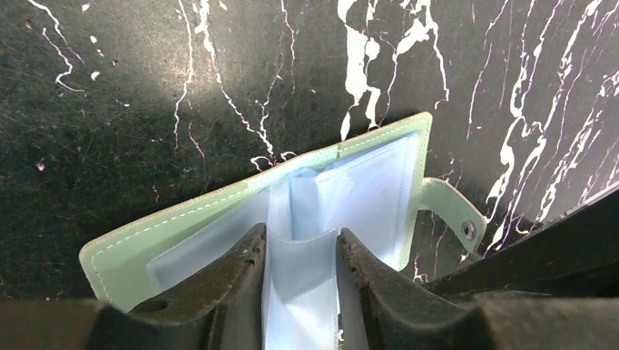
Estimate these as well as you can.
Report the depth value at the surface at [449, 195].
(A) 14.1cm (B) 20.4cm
(B)
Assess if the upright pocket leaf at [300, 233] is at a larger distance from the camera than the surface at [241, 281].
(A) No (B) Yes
(B)
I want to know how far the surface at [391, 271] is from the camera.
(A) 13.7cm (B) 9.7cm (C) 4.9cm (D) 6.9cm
(B)
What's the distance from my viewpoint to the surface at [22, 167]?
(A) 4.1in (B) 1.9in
(A)
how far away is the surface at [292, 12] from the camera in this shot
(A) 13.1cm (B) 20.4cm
(A)
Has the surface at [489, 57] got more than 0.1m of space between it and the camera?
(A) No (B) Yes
(B)
